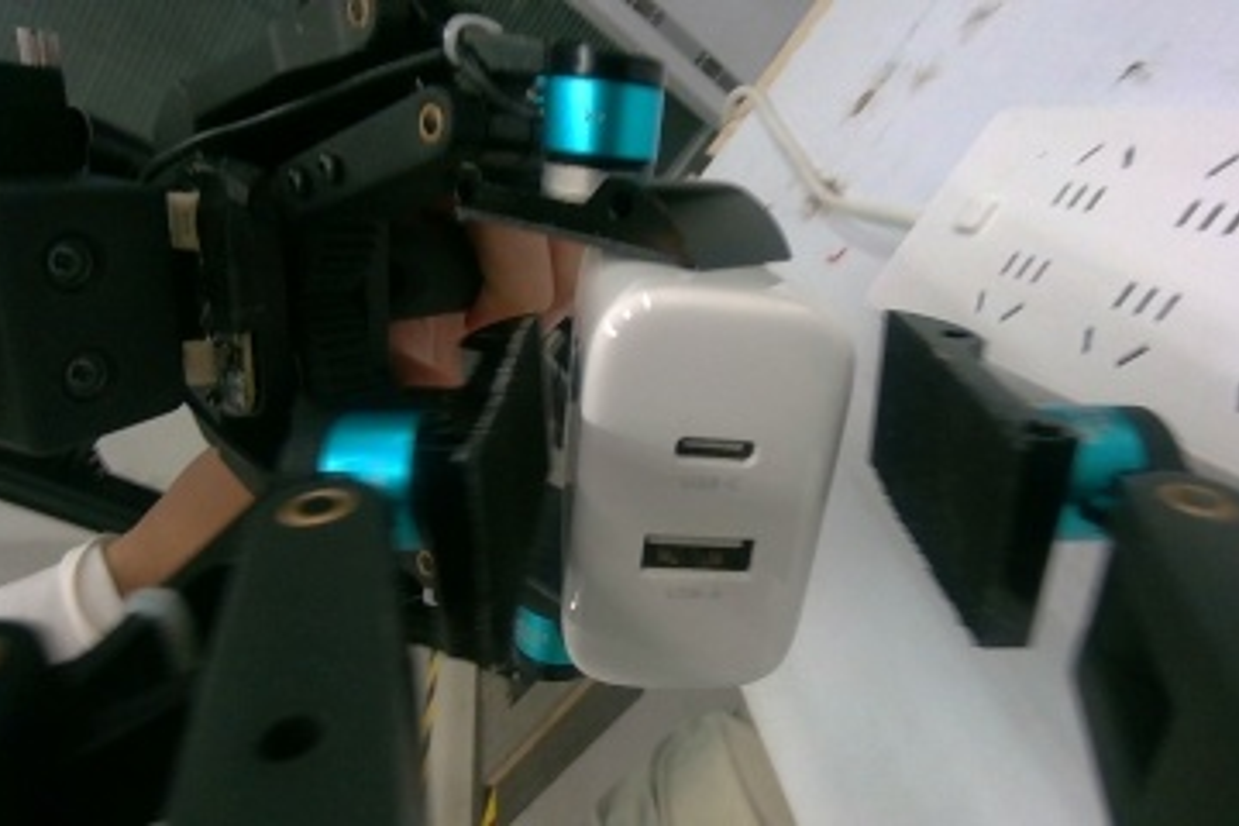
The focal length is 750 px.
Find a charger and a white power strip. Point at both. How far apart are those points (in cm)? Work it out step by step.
Charger: at (710, 359), depth ≈ 7.5 cm
White power strip: at (1147, 246), depth ≈ 19.5 cm
Offset across the image ≈ 13.0 cm
Depth offset = 19.5 − 7.5 = 12.0 cm
Straight-line distance = √(offset across the image² + depth offset²) = √(13.0² + 12.0²) = 17.7 cm
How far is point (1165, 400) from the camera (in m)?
0.173
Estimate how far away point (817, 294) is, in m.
0.363
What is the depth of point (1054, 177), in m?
0.233
